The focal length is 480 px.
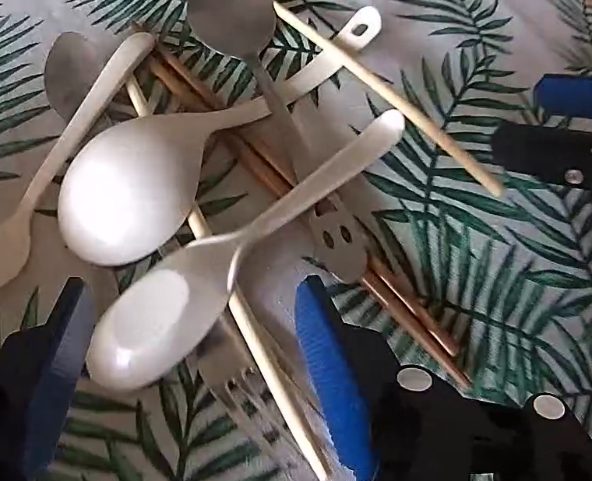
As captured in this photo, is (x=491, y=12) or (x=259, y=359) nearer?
(x=259, y=359)

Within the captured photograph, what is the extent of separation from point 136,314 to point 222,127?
8.0 centimetres

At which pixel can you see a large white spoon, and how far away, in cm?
[133, 184], 15.6 cm

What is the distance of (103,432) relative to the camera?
0.140 metres

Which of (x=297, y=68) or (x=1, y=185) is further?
(x=297, y=68)

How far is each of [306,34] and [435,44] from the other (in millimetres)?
73

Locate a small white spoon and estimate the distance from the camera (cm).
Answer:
[164,324], 14.1 cm

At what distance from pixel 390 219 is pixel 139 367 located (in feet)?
0.351

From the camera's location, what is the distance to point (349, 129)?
7.91 inches

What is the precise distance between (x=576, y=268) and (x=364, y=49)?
0.145 metres

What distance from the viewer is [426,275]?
178 millimetres

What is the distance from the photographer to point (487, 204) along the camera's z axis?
0.195 m

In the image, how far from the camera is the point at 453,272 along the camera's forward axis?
0.180 meters

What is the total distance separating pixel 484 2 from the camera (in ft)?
0.839

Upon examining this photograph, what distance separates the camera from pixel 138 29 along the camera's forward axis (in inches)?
8.23

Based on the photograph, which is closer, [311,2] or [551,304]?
[551,304]

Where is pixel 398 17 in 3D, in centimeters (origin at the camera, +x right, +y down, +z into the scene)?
(6.0, -11.7, 23.8)

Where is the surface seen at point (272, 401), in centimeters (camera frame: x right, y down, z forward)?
(-0.6, 5.3, 15.3)

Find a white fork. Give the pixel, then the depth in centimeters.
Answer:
(8,254), 15.8 centimeters

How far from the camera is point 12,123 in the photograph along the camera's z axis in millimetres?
181
